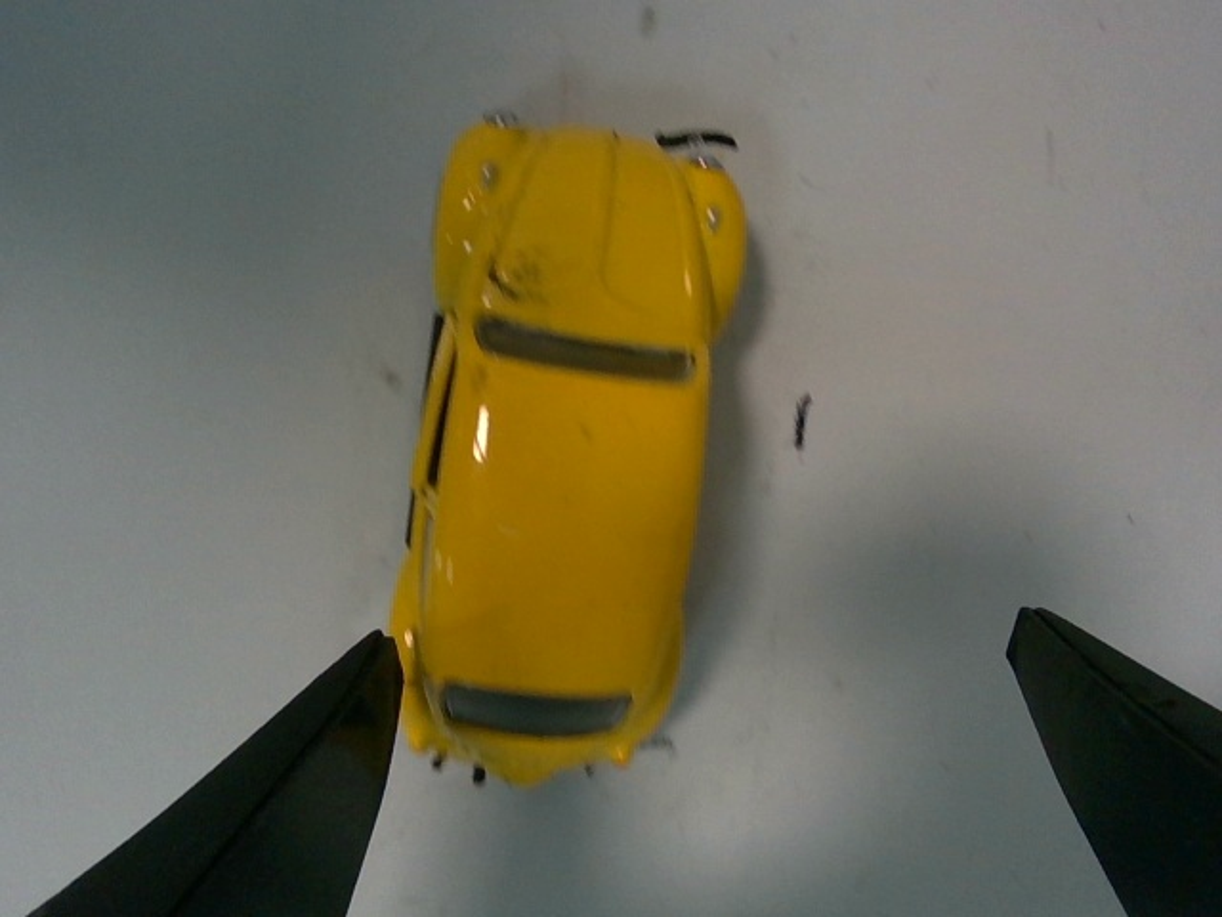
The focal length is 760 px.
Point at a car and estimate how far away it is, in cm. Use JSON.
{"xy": [592, 247], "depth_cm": 10.5}
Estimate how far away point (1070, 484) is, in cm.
15.9
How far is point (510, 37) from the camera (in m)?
0.13
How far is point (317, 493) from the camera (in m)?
0.13
